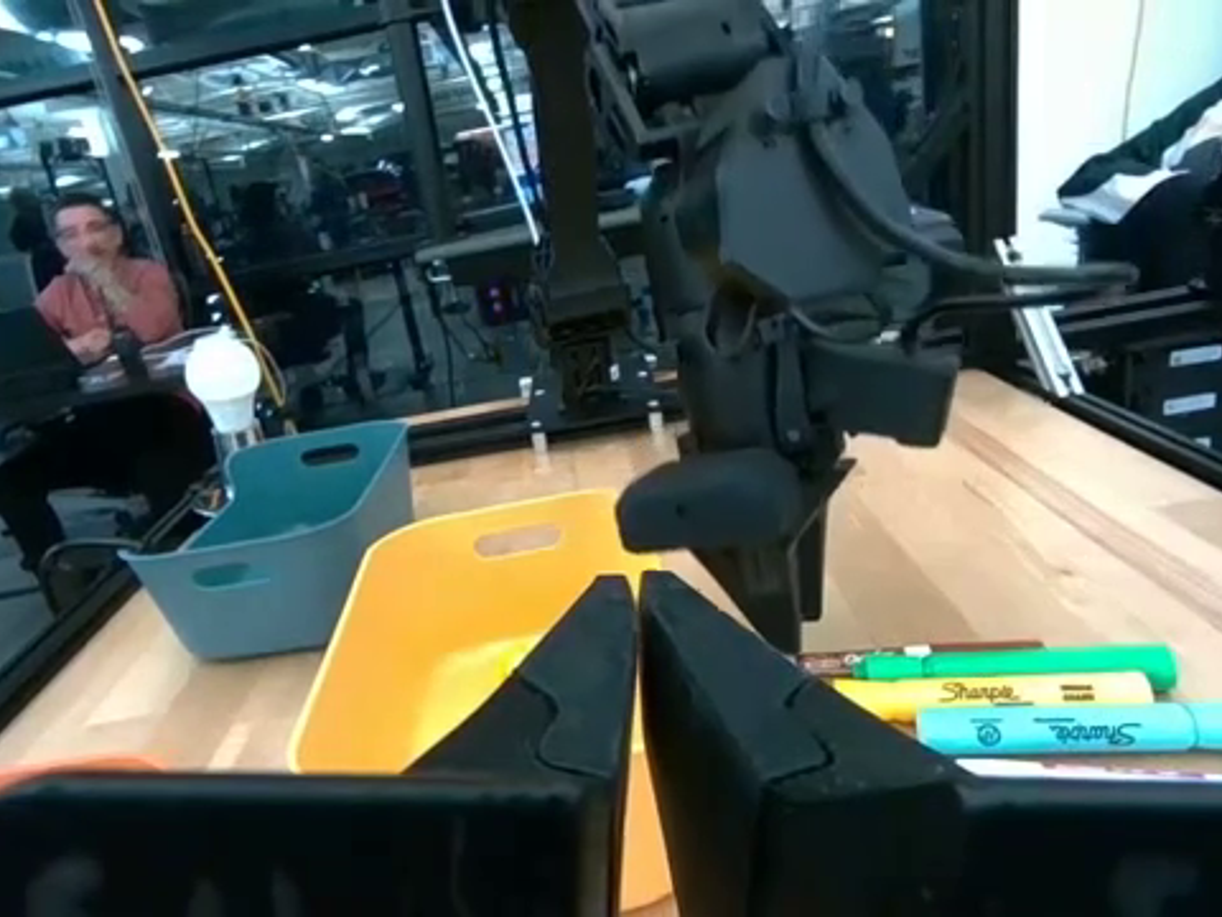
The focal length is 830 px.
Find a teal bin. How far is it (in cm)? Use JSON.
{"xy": [253, 587], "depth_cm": 46.2}
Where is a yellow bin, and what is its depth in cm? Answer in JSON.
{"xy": [472, 576], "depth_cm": 43.9}
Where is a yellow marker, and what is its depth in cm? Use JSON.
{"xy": [953, 691], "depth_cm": 33.1}
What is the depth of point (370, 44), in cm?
328.5
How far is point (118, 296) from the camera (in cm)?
251.7
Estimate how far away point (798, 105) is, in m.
0.271
